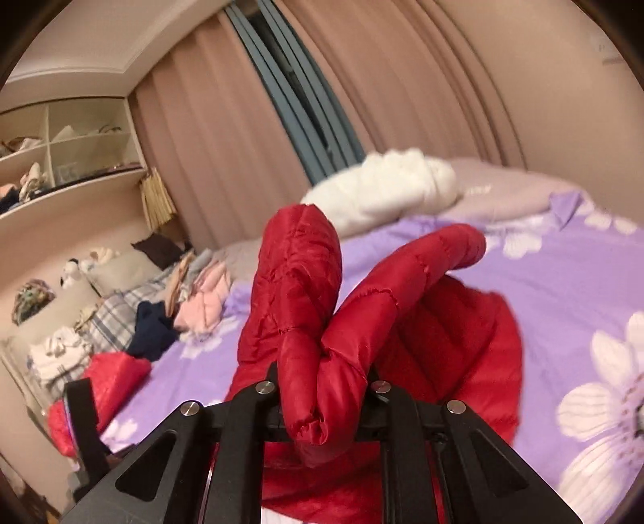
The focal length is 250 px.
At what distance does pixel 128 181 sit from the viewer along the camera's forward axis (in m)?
1.32

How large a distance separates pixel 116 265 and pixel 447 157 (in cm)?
200.3

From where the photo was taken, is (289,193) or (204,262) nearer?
(204,262)

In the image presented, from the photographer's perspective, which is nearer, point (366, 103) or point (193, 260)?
point (193, 260)

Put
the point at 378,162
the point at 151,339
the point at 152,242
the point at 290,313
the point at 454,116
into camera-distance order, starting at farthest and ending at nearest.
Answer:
the point at 152,242 → the point at 454,116 → the point at 151,339 → the point at 378,162 → the point at 290,313

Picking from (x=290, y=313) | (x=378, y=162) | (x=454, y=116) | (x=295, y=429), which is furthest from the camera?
(x=454, y=116)

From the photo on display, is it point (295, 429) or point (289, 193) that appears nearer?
point (295, 429)

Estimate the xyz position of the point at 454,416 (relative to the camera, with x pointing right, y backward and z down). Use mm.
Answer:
(41, -60, 44)

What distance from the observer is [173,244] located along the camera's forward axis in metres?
1.50

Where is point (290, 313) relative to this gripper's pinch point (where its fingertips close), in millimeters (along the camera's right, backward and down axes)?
(-13, 35, -22)

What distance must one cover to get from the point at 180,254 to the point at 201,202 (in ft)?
1.29

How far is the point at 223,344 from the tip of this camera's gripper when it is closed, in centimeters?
55.7

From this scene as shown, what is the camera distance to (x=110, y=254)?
114.9 cm

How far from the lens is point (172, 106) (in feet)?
4.10

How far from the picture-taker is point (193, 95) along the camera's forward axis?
120.3 cm

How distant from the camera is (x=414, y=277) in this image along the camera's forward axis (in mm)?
109

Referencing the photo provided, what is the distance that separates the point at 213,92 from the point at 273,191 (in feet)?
2.80

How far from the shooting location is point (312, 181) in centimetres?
136.4

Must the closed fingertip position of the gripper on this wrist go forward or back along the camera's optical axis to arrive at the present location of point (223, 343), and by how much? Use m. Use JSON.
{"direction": "forward", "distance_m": 0.475}

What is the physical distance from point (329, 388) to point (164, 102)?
2151 mm

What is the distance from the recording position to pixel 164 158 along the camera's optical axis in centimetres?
142.8

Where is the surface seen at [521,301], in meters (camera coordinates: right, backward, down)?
(0.275, -0.258, 0.034)

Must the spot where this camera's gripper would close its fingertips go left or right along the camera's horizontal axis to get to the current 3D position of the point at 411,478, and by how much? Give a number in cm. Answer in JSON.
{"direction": "right", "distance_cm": 2.0}

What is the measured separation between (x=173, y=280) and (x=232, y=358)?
0.45 m

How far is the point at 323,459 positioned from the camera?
0.07 metres

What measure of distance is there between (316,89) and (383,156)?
0.85 metres

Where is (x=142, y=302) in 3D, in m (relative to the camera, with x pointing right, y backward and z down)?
(-0.786, -0.879, 0.115)
